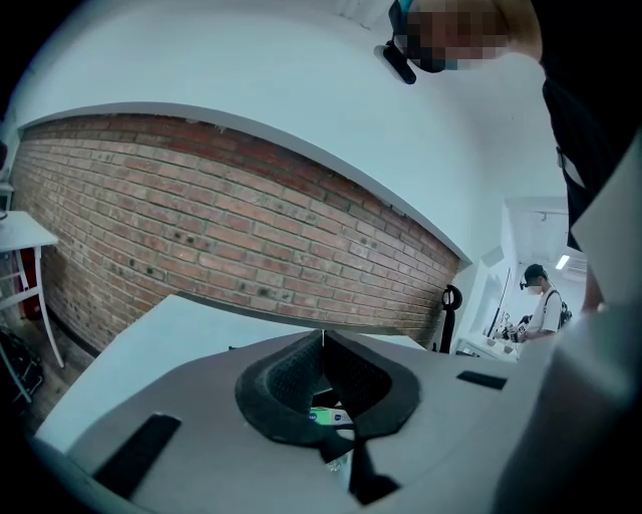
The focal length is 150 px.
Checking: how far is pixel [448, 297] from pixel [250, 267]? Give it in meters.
approx 1.264 meters
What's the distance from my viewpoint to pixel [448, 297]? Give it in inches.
Maybe 34.8 inches.
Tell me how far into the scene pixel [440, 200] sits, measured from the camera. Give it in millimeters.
Estimated at 713 millimeters.
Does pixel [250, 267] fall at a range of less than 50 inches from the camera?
Yes.
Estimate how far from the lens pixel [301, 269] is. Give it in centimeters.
About 63.3 centimeters.
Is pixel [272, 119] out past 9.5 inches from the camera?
Yes.
